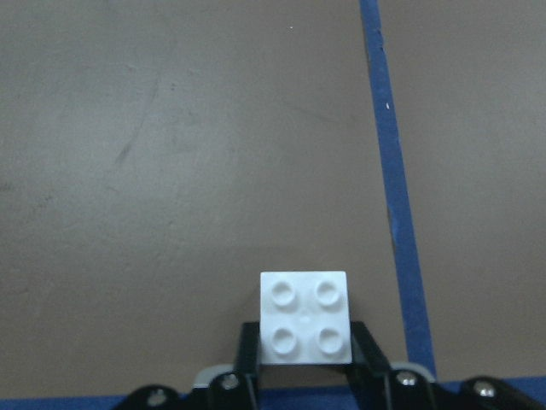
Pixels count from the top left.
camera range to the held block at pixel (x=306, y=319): 0.143 metres.
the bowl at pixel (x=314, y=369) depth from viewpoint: Bowl not visible.
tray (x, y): No tray in this image.
